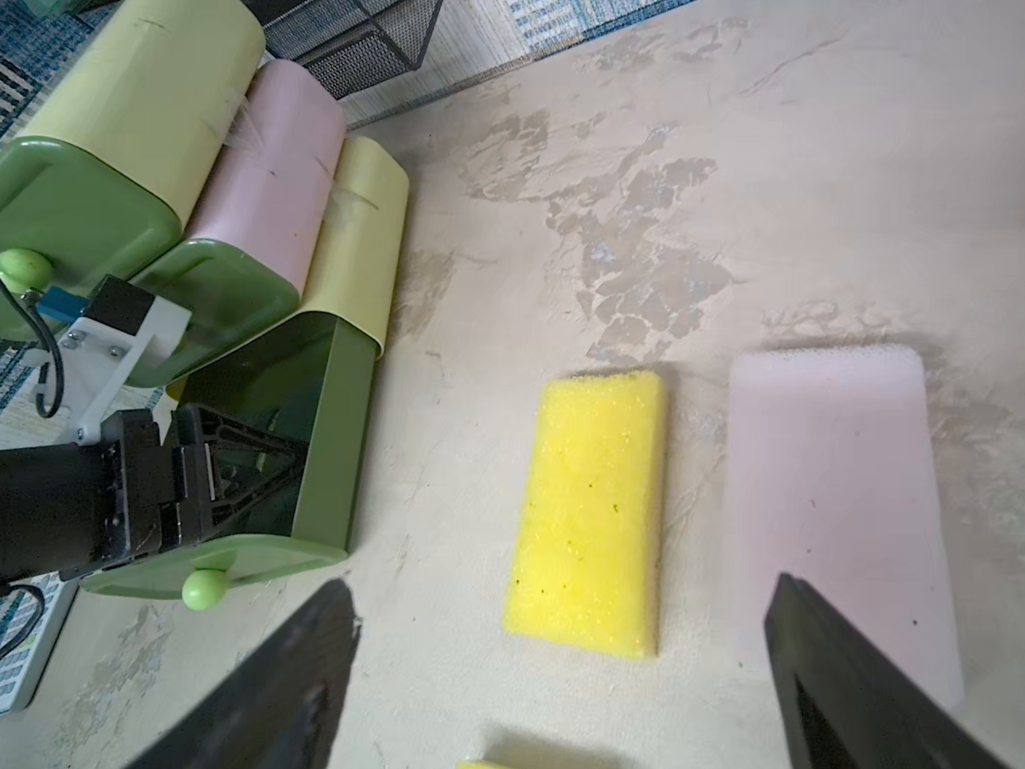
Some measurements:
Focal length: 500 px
i need the depth for the sponge at (583,589)
(Unit: mm) Answer in JSON.
Answer: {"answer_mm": 217}
Could you tell me the width of the sponge at (583,589), in mm? Answer in JSON.
Answer: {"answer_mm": 68}
